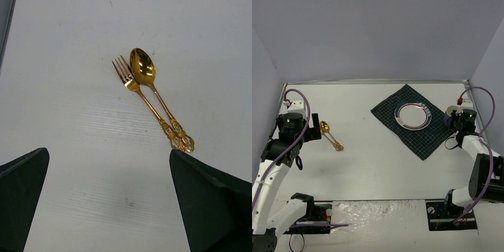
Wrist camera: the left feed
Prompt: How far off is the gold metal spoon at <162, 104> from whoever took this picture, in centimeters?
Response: Close to 37.0 centimeters.

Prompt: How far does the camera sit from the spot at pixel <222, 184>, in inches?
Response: 3.3 inches.

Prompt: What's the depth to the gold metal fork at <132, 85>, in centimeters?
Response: Around 37.5 centimeters.

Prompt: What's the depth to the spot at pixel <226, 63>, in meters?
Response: The depth is 0.381 meters.

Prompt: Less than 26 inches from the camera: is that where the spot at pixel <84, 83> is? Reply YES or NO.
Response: YES

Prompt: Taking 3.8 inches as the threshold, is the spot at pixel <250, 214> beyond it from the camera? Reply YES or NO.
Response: NO

